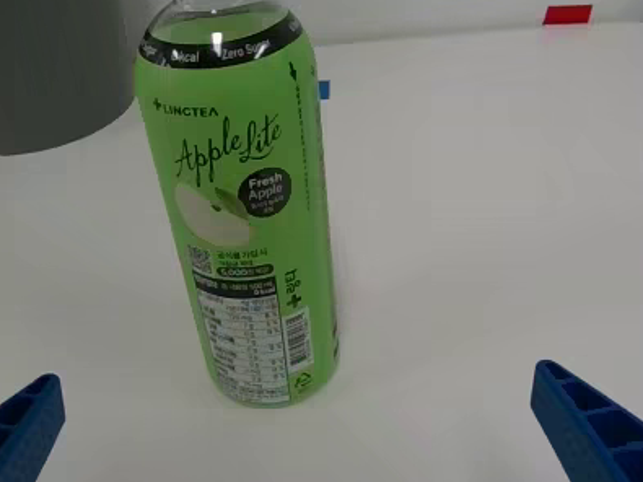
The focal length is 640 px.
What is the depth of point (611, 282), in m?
0.324
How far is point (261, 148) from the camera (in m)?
0.204
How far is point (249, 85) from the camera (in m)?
0.193
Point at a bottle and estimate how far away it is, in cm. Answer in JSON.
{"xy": [228, 100], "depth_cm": 19.3}
